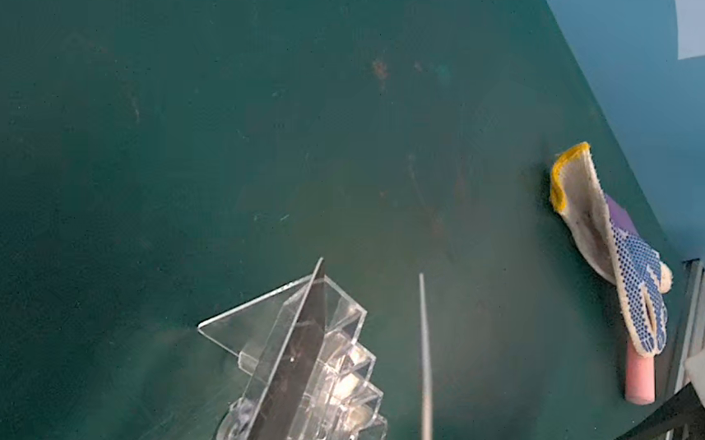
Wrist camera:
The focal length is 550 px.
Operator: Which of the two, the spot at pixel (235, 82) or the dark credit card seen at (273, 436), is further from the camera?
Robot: spot at pixel (235, 82)
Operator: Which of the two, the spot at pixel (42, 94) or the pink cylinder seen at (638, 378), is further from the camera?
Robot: pink cylinder seen at (638, 378)
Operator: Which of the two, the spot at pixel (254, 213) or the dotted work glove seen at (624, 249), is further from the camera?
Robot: dotted work glove seen at (624, 249)
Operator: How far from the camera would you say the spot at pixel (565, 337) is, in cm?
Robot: 42
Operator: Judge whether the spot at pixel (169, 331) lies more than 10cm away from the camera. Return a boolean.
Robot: true
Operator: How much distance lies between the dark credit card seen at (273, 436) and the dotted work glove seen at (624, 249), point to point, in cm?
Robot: 38
